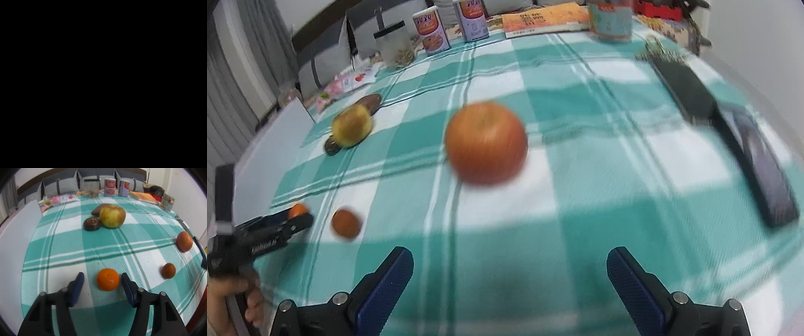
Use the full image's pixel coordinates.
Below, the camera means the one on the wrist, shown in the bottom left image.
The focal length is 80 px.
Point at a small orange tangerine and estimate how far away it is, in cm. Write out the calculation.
Position in the image: (108, 279)
Opposite edges: (96, 281), (120, 278)
Size in pixels = sqrt((120 - 96)^2 + (281 - 278)^2) = 24 px
Physical size ≈ 3.2 cm
Distance from the camera = focal length * physical size / size in pixels = 80 * 3.2 / 24 = 10.7 cm
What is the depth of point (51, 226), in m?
0.206
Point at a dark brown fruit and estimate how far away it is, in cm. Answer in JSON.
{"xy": [92, 224], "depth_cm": 17.7}
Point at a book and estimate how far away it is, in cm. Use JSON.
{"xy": [143, 196], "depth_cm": 39.6}
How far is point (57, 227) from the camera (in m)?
0.201
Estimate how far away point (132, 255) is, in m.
0.148
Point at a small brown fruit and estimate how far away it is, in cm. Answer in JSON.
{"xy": [168, 270], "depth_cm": 10.6}
